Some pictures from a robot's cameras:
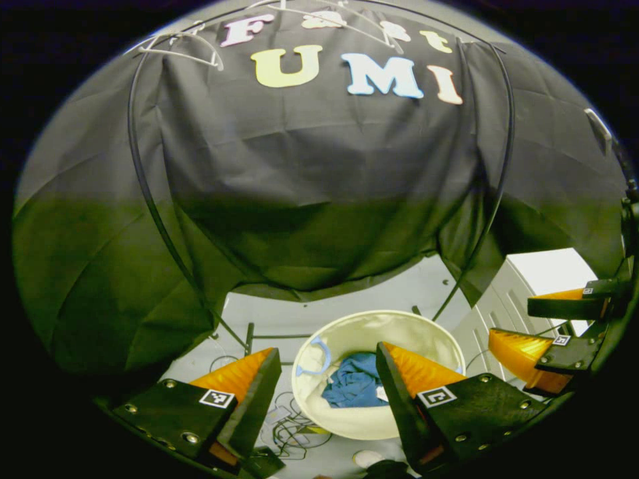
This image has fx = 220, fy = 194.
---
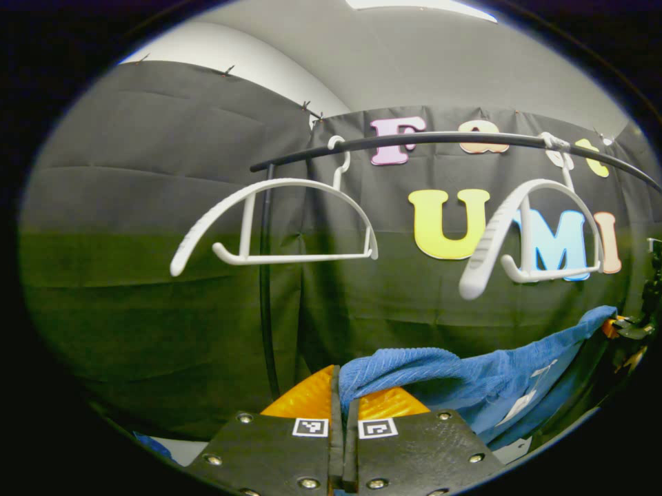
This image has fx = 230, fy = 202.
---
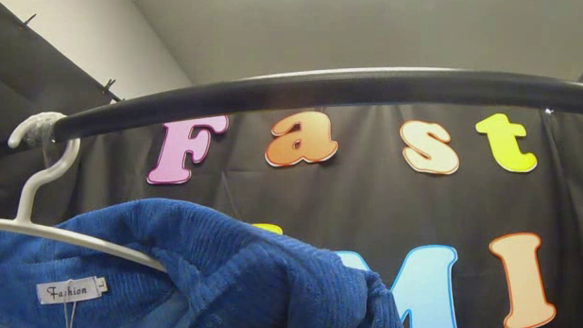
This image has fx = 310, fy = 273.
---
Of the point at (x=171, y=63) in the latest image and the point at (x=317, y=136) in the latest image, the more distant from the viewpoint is the point at (x=171, y=63) in the latest image.
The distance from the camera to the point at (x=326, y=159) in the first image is 0.762 metres.
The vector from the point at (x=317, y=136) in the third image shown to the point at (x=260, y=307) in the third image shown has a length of 0.872 metres.
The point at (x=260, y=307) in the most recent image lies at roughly 0.100 metres from the camera.
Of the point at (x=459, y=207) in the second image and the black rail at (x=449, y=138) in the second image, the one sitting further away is the point at (x=459, y=207) in the second image.
